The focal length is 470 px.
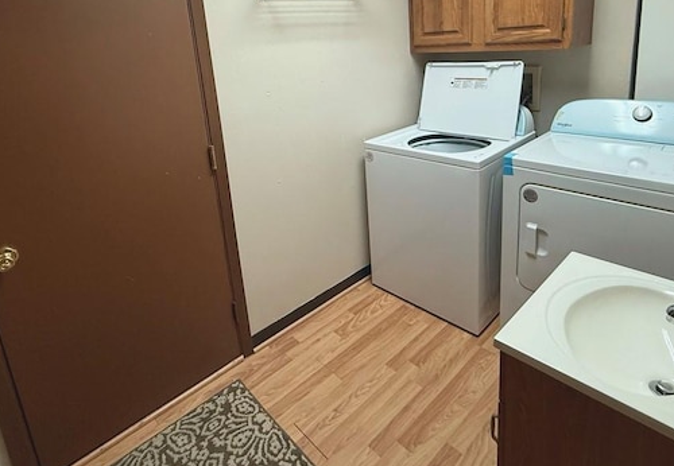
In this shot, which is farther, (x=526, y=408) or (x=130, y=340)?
(x=130, y=340)

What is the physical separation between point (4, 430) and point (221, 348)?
0.85m

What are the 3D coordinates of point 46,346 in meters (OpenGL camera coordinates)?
(-1.01, -0.40, -1.65)

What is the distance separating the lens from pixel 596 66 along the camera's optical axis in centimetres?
225

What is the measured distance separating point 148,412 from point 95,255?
76 centimetres

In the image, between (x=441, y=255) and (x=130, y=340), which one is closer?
(x=130, y=340)

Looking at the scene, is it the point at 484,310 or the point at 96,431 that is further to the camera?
the point at 484,310

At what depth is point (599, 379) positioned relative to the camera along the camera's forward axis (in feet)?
3.00

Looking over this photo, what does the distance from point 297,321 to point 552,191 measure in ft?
4.71

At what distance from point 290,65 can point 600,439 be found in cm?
182

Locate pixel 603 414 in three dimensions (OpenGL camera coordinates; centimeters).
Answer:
(51, -35, -91)

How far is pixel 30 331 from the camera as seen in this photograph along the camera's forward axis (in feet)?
5.25

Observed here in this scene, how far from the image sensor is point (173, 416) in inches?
79.2

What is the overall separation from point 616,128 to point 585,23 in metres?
0.54

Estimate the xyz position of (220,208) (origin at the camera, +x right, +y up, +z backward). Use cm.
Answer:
(-50, 11, -202)

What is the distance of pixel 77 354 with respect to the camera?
1731 millimetres

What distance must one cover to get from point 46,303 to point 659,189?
2.12 metres

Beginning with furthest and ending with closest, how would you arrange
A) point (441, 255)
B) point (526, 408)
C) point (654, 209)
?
point (441, 255), point (654, 209), point (526, 408)

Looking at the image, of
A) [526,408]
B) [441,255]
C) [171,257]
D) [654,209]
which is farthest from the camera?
[441,255]

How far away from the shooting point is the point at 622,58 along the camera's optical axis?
2152 mm

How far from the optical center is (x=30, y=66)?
1.41m

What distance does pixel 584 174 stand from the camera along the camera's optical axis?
1.73 metres

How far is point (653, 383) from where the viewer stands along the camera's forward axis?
1.05 m
